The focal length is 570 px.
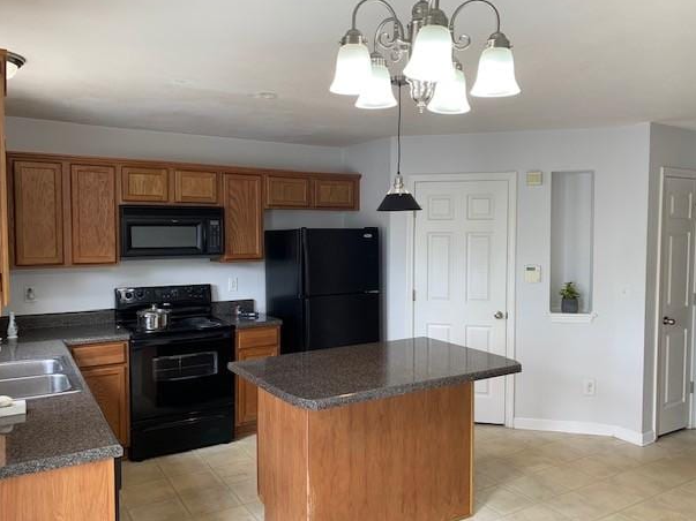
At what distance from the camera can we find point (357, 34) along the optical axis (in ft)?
5.29

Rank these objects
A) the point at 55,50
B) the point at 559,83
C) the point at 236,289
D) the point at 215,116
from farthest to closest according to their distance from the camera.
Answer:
the point at 236,289
the point at 215,116
the point at 559,83
the point at 55,50

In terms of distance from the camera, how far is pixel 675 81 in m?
2.90

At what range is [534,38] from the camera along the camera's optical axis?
2.26 meters

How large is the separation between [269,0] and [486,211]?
292cm

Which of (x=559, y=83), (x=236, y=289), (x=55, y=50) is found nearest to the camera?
(x=55, y=50)

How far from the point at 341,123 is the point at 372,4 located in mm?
2116

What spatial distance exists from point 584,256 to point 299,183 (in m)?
2.34

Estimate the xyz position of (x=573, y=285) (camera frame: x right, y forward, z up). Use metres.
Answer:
(1.75, 4.44, -0.19)

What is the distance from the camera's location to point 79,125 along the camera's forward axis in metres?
4.10

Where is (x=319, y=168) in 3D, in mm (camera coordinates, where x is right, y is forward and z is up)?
(-259, 5138, 825)

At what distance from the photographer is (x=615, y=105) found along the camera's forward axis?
3.44m

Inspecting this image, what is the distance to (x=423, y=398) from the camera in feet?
9.31

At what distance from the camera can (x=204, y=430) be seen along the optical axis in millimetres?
4017

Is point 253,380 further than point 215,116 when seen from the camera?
No

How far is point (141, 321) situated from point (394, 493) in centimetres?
224

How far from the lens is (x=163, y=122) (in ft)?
13.2

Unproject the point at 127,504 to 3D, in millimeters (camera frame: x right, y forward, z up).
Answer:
(-1233, 3186, -1366)

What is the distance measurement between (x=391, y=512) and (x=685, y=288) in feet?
10.0

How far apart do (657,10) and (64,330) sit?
383cm

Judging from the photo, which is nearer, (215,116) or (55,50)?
(55,50)

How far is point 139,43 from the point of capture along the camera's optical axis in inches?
91.9

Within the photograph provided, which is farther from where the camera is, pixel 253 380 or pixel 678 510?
pixel 678 510
